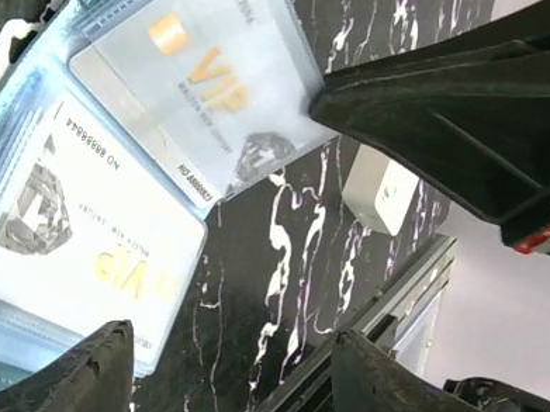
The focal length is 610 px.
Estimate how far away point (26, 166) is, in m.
0.147
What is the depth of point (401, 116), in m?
0.200
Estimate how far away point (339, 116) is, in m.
0.204
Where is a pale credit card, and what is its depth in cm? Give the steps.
Position in the image: (190, 72)
Opposite edges: (139, 144), (293, 26)
Apparent size = sqrt((293 - 139)^2 + (144 - 26)^2) = 194 px
Real size: about 5.7 cm
Distance = focal length * real size / apparent size = 610 * 5.7 / 194 = 17.9 cm
